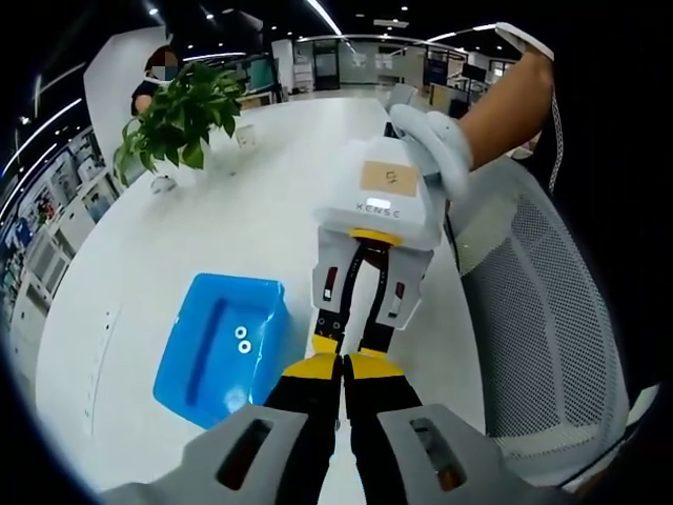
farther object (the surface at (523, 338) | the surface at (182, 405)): The surface at (523, 338)
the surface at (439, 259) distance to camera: 12.0 inches
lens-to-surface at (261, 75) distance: 45.9 inches
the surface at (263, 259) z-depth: 12.5 inches
